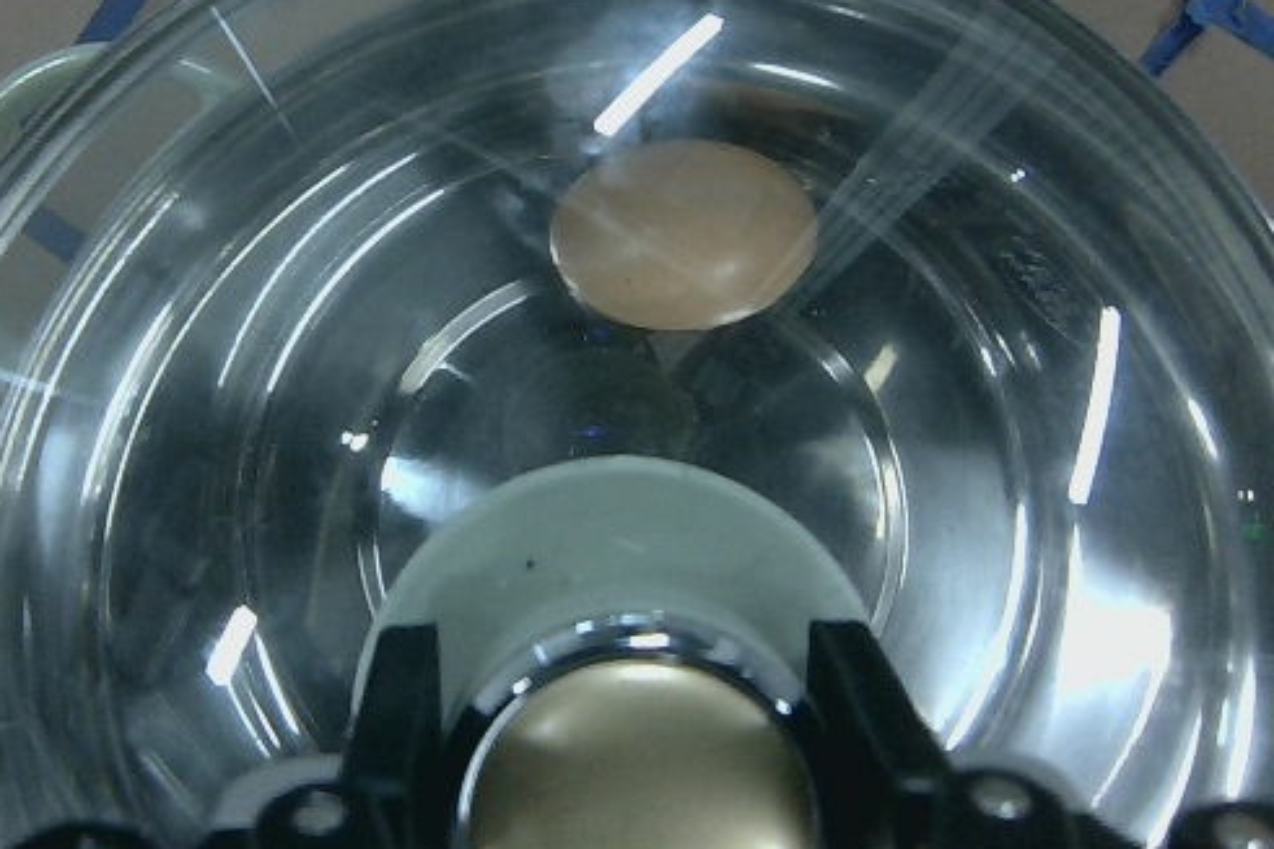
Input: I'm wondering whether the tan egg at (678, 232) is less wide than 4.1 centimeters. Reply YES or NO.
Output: NO
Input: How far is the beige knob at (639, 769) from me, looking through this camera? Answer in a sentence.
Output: That's 13.5 centimeters.
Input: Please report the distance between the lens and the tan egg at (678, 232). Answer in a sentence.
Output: The camera is 26.8 centimeters from the tan egg at (678, 232).
